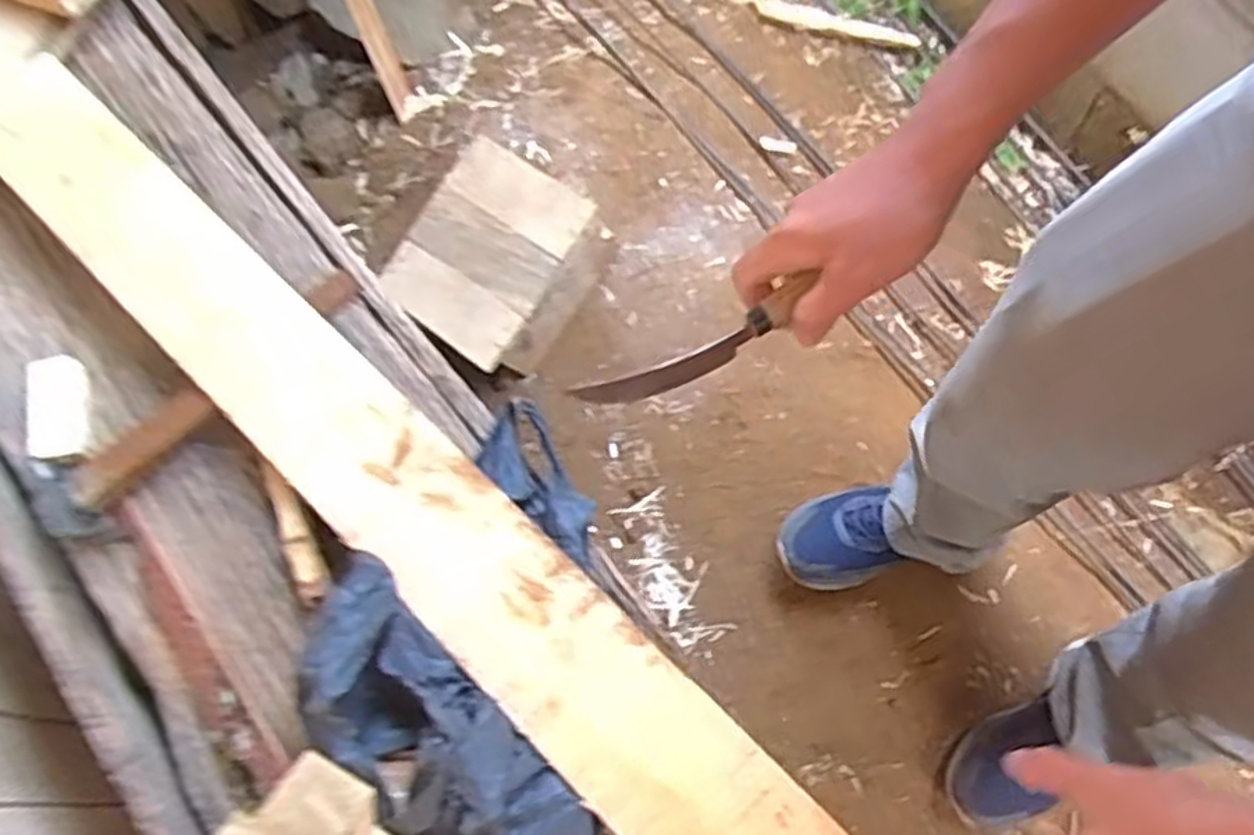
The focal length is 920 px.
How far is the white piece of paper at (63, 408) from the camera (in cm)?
70.6
